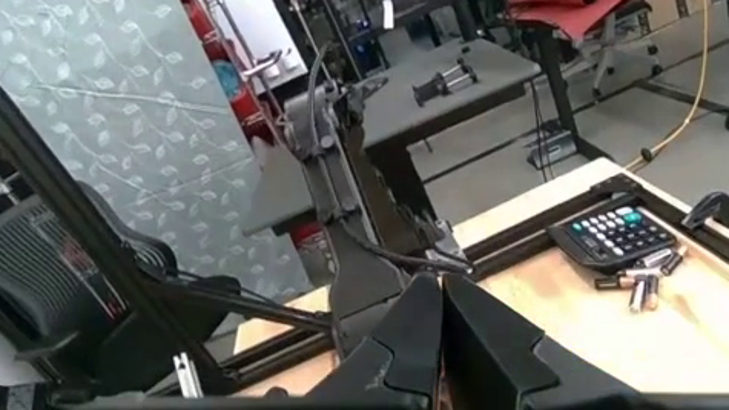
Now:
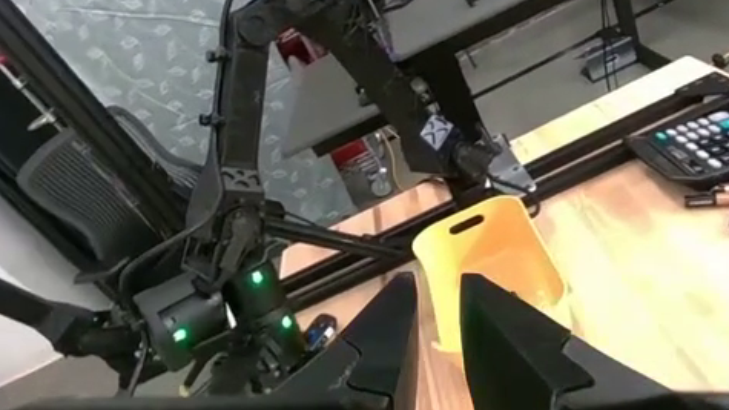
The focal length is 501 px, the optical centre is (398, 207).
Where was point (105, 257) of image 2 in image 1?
[50, 332]
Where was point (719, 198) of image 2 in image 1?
[622, 282]
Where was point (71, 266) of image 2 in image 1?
[8, 342]
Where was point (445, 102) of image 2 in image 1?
[396, 189]
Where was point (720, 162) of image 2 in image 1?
[622, 250]
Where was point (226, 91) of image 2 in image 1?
moved
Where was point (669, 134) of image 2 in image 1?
[584, 225]
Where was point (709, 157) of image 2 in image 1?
[614, 246]
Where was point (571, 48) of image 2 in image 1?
[521, 136]
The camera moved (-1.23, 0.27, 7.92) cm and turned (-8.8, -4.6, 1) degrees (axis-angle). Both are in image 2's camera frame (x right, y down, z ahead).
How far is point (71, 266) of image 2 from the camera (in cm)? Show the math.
Same point in image 1: (8, 342)
Lens distortion: small
Corrected for the turn = (8, 342) rotated by (8.8, 4.6, -1) degrees = (80, 263)
Disparity in x = 80 − 71 = 9 px, too small to triangulate
Estimated depth ≈ 279.4 cm
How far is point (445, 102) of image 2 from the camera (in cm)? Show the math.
Same point in image 1: (396, 189)
Lens distortion: small
Corrected for the turn = (396, 189) rotated by (8.8, 4.6, -1) degrees = (436, 110)
Disparity in x = 436 − 445 = -9 px, too small to triangulate
Estimated depth ≈ 109.5 cm
